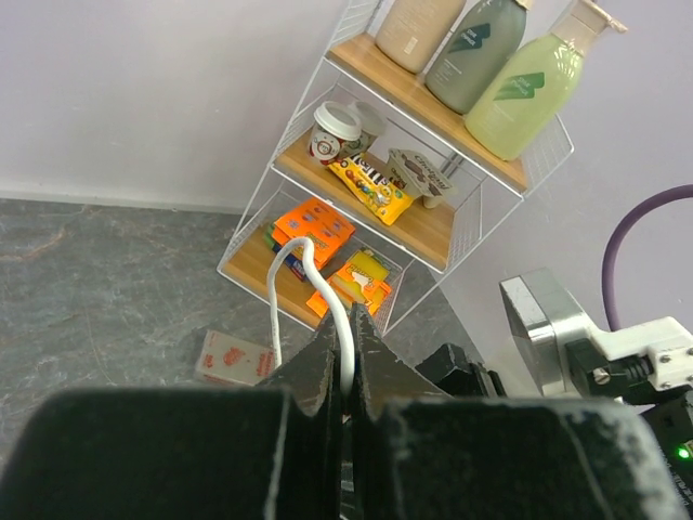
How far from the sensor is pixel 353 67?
49.0 cm

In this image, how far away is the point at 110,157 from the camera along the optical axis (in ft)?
2.22

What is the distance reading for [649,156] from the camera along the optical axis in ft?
2.39

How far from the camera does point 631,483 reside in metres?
0.03

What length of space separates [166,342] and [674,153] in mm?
860

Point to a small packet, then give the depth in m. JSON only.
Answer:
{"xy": [230, 358], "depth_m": 0.608}

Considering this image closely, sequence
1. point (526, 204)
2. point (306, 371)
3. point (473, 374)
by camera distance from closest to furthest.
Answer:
point (306, 371) → point (473, 374) → point (526, 204)

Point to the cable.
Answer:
(325, 290)

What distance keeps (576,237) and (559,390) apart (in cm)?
74.9

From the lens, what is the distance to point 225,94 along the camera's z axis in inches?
26.80

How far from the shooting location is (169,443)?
0.03m

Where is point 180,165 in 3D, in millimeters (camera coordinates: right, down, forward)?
(-304, -169, 744)

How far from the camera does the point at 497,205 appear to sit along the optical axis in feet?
3.15

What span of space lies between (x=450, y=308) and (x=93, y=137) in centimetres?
78.1

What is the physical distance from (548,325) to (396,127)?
595 mm

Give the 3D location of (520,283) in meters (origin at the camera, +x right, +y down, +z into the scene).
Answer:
(0.074, 0.010, 0.189)

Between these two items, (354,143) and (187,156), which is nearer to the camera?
(354,143)

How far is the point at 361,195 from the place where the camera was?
0.62 metres

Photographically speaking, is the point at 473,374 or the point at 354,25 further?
the point at 354,25
